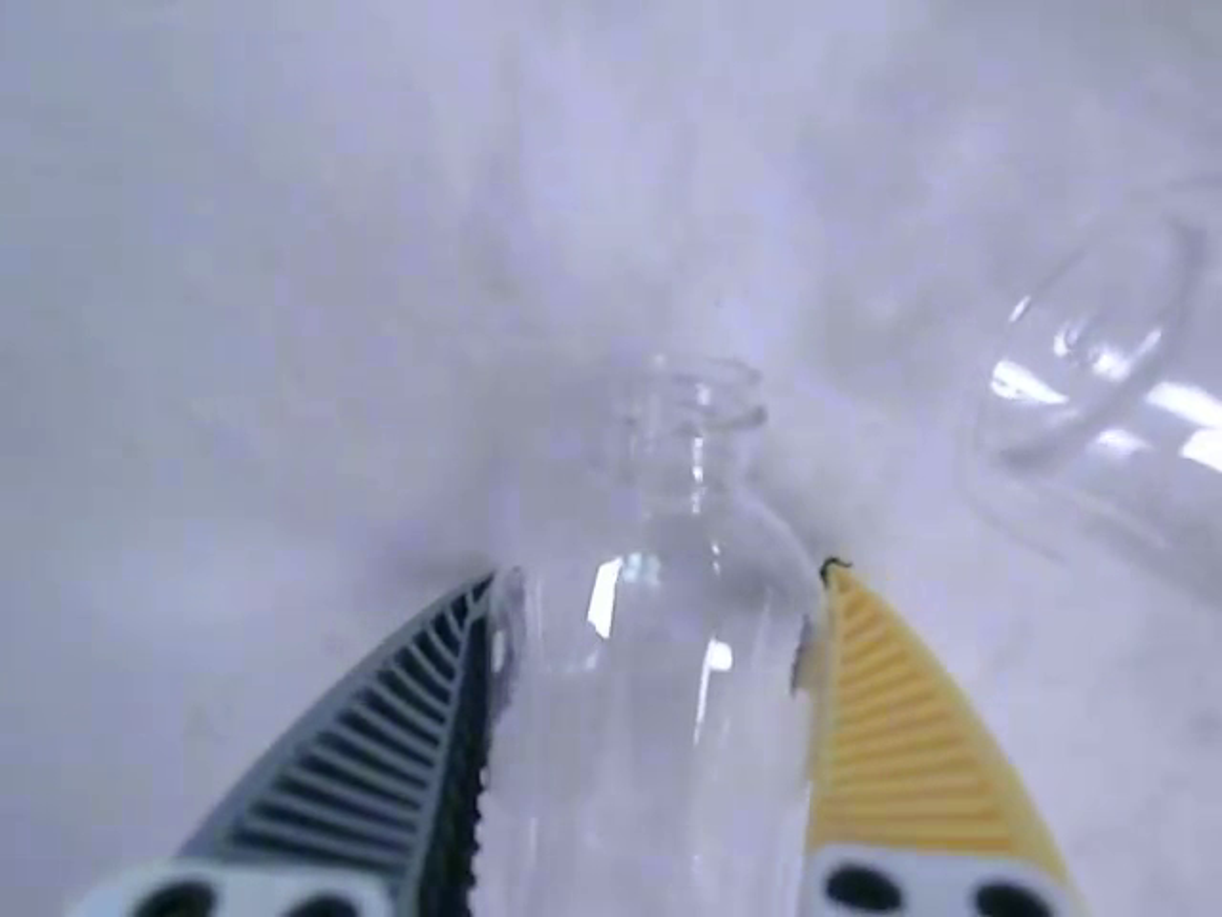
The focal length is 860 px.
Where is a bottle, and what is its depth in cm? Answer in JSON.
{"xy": [655, 610], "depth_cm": 13.3}
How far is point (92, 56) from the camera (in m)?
0.11
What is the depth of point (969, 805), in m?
0.09
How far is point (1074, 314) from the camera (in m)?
0.12
